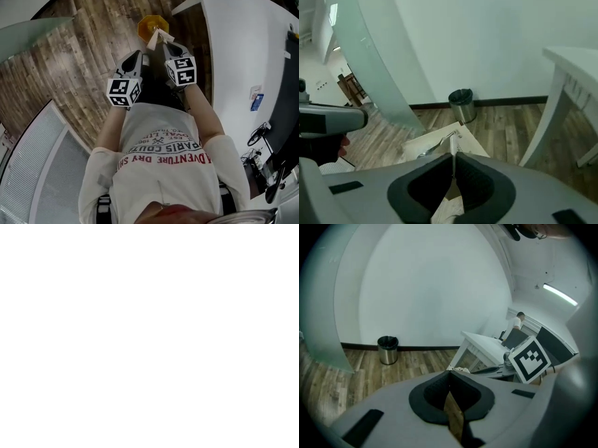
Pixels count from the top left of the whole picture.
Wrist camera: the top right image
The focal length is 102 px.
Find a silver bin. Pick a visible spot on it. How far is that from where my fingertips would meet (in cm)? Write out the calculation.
Where the fingertips would meet: at (449, 149), depth ≈ 10.7 cm
Silver bin: at (462, 104), depth ≈ 94.0 cm
Ahead = object depth - fingertip depth = 94.0 - 10.7 = 83.3 cm
Right of the fingertips ≈ 7.0 cm
Down from the fingertips ≈ -2.1 cm
Straight-line distance = √(ahead² + right² + down²) = √(83.3² + 7.0² + (-2.1)²) = 83.6 cm
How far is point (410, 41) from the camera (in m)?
0.934
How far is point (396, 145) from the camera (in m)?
1.071
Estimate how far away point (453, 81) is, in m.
1.114
